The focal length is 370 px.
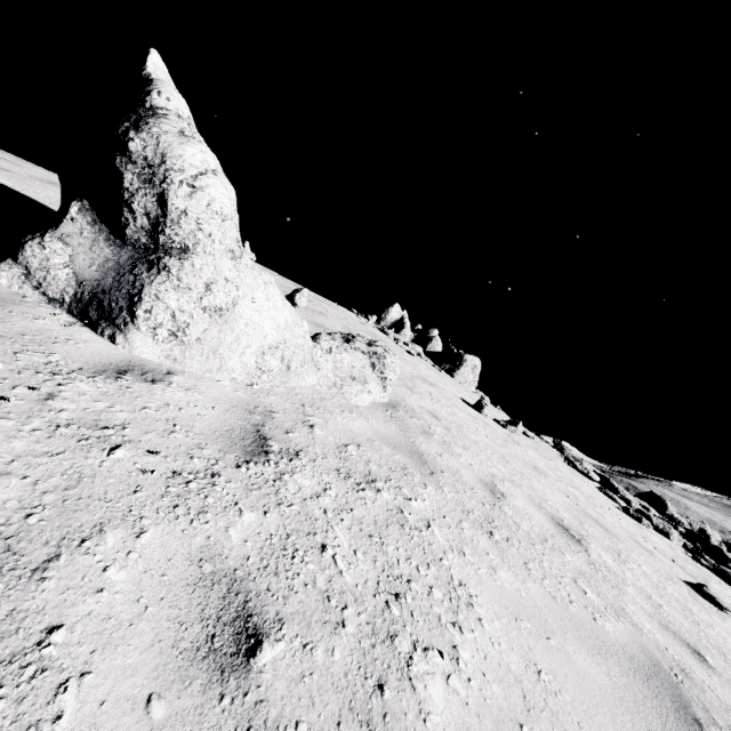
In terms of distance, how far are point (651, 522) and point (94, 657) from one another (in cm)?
1261

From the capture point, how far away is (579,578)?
3.39 m

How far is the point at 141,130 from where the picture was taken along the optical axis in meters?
3.04

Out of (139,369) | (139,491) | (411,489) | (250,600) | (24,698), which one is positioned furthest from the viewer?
(411,489)

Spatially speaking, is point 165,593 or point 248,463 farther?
point 248,463

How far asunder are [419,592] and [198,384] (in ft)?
7.58

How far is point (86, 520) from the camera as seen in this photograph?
4.78ft

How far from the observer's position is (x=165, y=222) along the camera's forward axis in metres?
3.08

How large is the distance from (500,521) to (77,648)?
3.54m

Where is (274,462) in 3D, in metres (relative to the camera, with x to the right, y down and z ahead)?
(-0.64, 0.68, 2.57)

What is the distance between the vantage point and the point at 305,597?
162 cm

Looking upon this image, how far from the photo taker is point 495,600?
7.64 ft

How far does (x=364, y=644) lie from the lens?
1548 mm

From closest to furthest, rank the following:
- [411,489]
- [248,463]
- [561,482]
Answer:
1. [248,463]
2. [411,489]
3. [561,482]

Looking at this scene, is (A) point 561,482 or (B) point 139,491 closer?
(B) point 139,491

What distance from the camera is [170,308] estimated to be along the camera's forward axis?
10.1 ft

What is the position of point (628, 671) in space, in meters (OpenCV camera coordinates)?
(1.71, 1.98, 2.37)

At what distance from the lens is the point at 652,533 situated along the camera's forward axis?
895cm

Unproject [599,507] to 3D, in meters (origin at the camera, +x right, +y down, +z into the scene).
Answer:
(5.04, 3.07, 7.88)

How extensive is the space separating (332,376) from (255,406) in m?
1.85

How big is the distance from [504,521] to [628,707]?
1.77m

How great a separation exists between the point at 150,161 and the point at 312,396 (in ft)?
8.82

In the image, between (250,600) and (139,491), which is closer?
(250,600)
